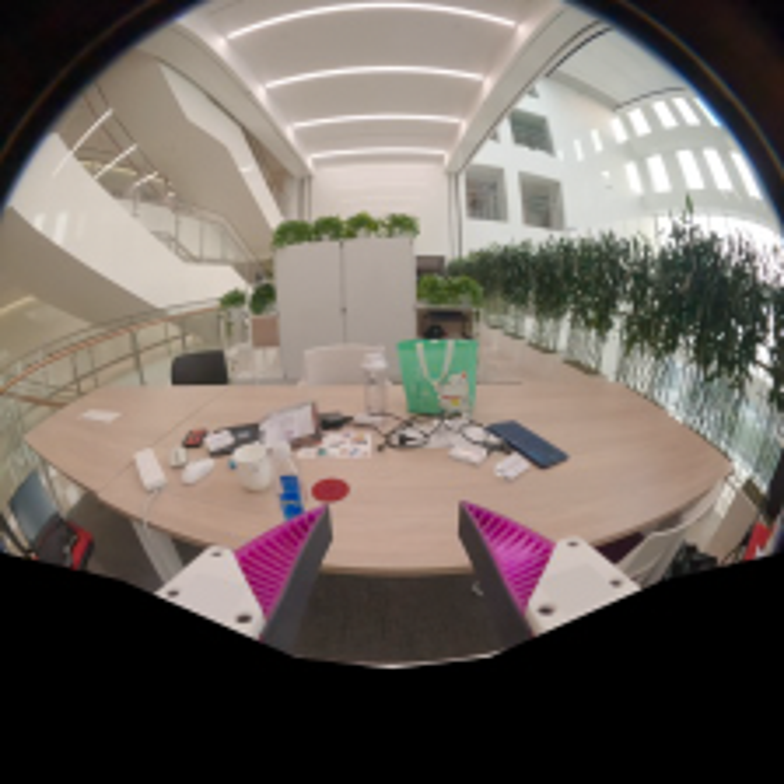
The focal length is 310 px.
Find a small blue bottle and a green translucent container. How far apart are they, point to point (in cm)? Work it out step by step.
Small blue bottle: at (292, 495), depth ≈ 50.9 cm
Green translucent container: at (435, 376), depth ≈ 103.3 cm
Gap in the image plane ≈ 40.3 cm
Depth gap = 103.3 - 50.9 = 52.4 cm
Total distance = √(gap in the image plane² + depth gap²) = √(40.3² + 52.4²) = 66.1 cm
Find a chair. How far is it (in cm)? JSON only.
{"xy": [201, 365], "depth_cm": 176.8}
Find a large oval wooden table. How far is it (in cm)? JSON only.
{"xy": [421, 509], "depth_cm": 61.9}
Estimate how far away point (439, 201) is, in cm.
632.1
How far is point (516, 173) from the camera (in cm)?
482.8
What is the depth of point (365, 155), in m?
5.932
